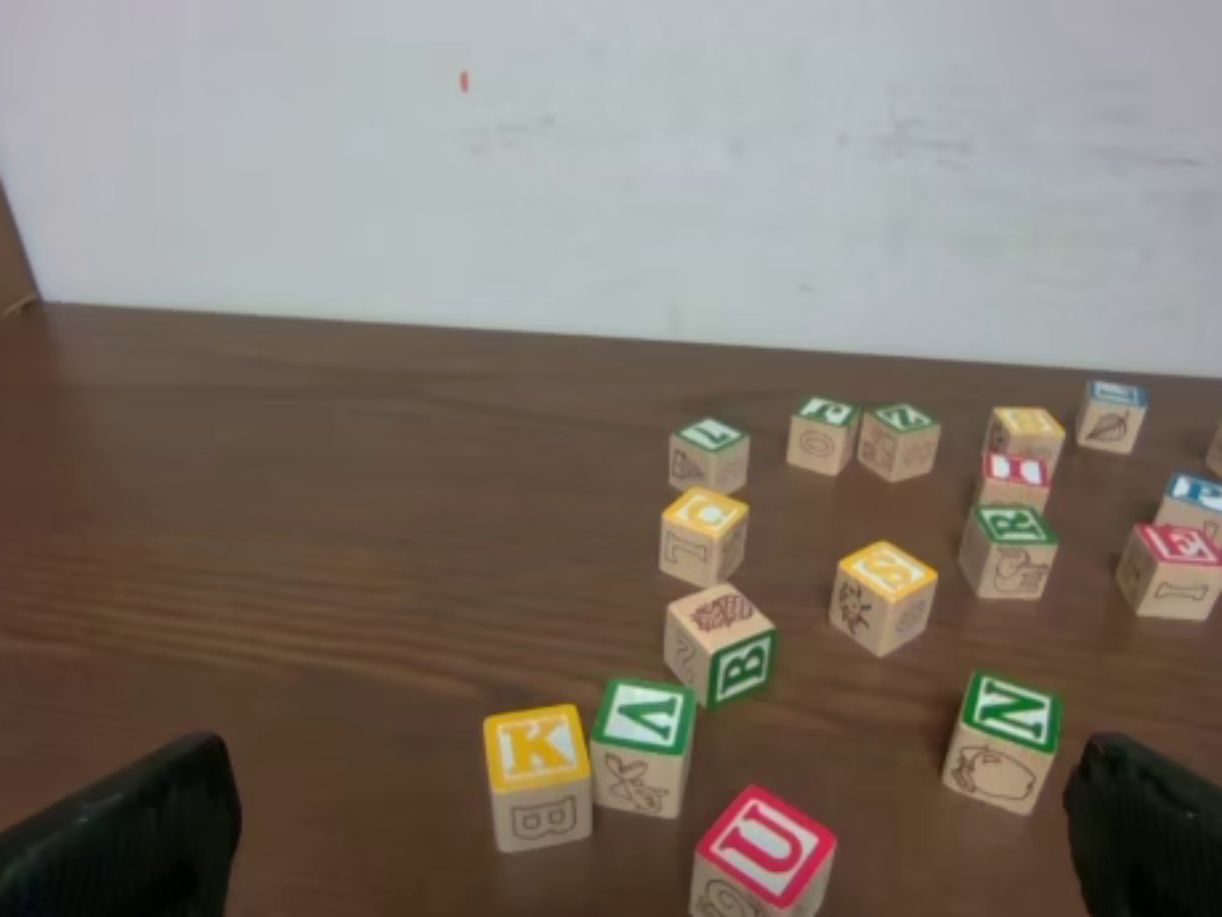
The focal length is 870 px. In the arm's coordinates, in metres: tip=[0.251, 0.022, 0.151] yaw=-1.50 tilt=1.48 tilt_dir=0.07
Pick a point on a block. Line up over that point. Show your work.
Block: pixel (766, 849)
Going straight down, the gripper lands: below the image
Error right in the image ≈ 0.039 m
Error up in the image ≈ 0.087 m
Image right, in the arm's axes = (cos(yaw), sin(yaw)) = (cos(-1.50), sin(-1.50)) = (0.071, -0.997)
Image up, in the arm's axes = (-sin(yaw), cos(yaw)) = (0.997, 0.071)
Move = error right × image right + error up × image up = 0.039 × (0.071, -0.997) + 0.087 × (0.997, 0.071) = (0.090, -0.033) m
New position = tip + move = (0.251, 0.022) + (0.090, -0.033) = (0.341, -0.011) m
Distance to move = √(0.090² + (-0.033)²) = 0.096 m
Lined up to begin with (within 0.02 m)? 0.096 ≥ 0.02, so no
